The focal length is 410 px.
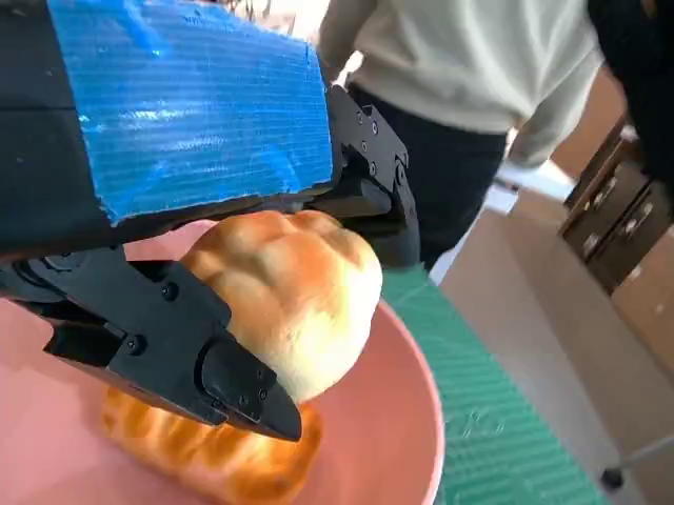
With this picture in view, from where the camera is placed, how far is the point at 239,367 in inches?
3.58

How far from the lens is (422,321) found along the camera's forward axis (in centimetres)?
41.0

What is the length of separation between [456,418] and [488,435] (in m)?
0.026

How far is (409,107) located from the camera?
674 millimetres

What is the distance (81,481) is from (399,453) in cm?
13.1

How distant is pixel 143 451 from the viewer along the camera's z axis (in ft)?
0.574

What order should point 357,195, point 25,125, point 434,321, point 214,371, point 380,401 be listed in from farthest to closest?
1. point 434,321
2. point 380,401
3. point 357,195
4. point 214,371
5. point 25,125

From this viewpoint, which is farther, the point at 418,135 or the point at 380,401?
the point at 418,135

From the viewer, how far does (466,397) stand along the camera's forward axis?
338mm

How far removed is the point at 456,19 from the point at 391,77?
0.123 m

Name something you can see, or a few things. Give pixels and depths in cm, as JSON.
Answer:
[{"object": "bread", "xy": [211, 459], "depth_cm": 17.5}, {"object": "pink bowl", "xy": [391, 420], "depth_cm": 19.6}]

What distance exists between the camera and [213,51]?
62 millimetres

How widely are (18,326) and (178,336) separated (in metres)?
0.135

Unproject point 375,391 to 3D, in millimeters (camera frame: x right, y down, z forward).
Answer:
(21, 71, 214)

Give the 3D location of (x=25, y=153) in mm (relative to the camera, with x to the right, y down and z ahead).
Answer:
(-37, -12, 48)

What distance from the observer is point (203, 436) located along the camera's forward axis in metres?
0.180

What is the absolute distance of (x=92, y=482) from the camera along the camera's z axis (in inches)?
6.57

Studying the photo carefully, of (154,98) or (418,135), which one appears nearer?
(154,98)
